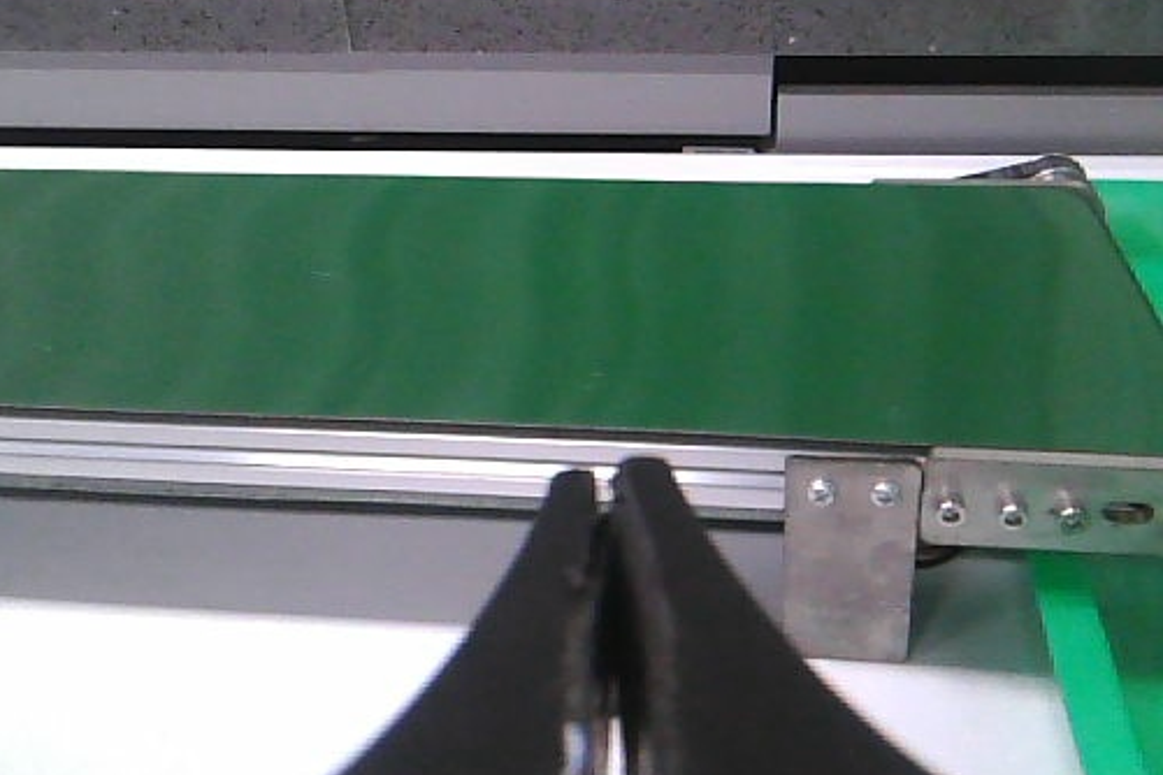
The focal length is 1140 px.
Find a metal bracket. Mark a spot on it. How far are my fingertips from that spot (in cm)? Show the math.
Where the fingertips would meet: pixel (629, 553), depth ≈ 11.7 cm
Metal bracket: pixel (848, 509), depth ≈ 29.5 cm
Forward = object depth - fingertip depth = 29.5 - 11.7 = 17.8 cm
Right of the fingertips ≈ 6.1 cm
Down from the fingertips ≈ 3.7 cm
Straight-line distance = √(forward² + right² + down²) = √(17.8² + 6.1² + 3.7²) = 19.2 cm
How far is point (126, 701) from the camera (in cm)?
31.6
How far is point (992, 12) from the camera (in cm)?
55.1
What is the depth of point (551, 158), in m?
0.614
